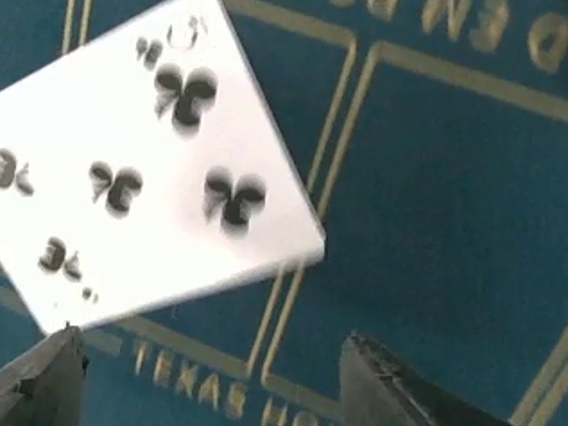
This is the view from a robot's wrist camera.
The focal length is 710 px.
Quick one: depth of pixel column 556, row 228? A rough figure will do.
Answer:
About 6 inches from the camera.
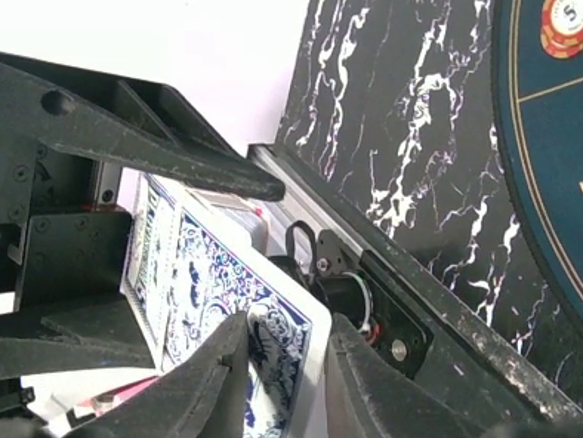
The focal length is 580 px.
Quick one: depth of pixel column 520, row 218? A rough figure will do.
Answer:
About 17 inches from the camera.
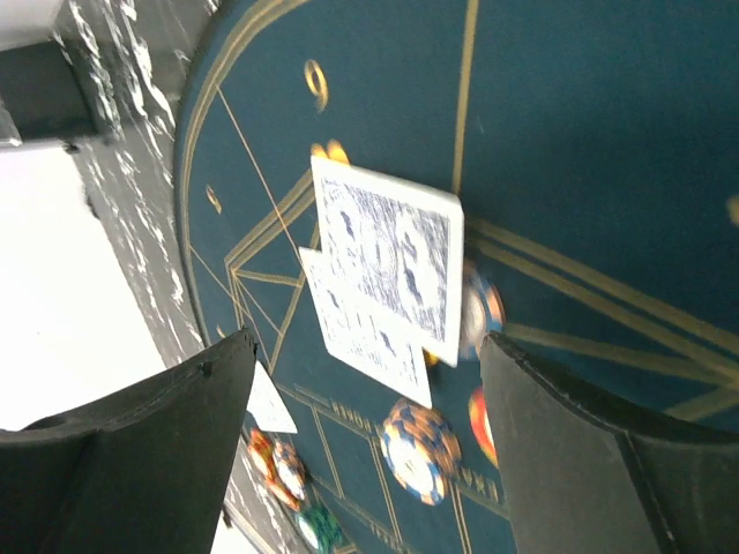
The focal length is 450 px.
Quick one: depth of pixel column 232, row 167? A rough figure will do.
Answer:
About 10 inches from the camera.
